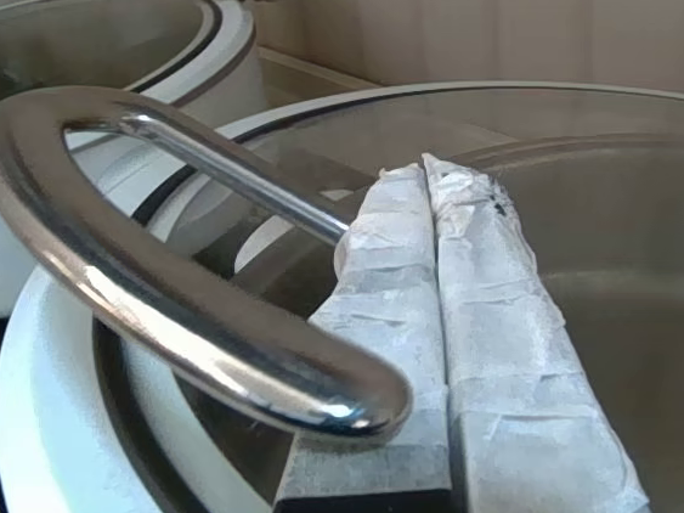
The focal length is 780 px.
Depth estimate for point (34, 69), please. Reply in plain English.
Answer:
Measured from the camera, point (34, 69) is 0.636 m away.
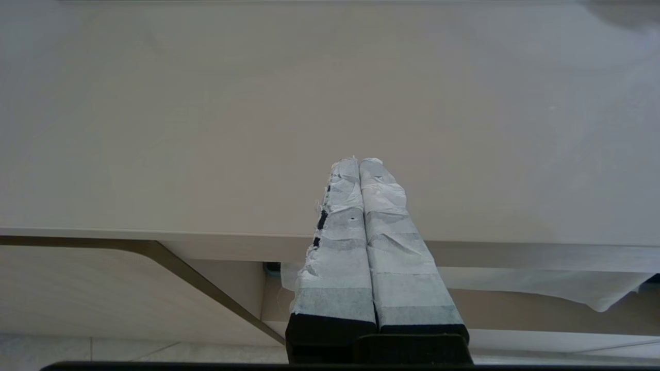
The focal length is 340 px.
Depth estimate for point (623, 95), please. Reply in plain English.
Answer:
Measured from the camera, point (623, 95) is 0.296 m away.
